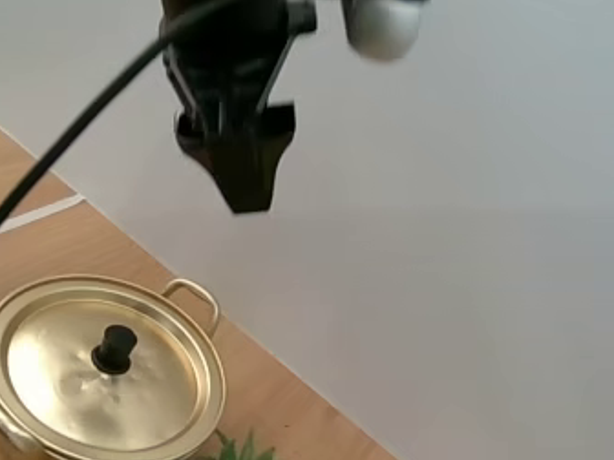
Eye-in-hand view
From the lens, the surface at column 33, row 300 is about 0.487 meters away.
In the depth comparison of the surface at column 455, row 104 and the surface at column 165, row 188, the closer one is the surface at column 455, row 104.
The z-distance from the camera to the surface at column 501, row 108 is 0.502 meters.
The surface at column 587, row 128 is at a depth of 0.479 meters.
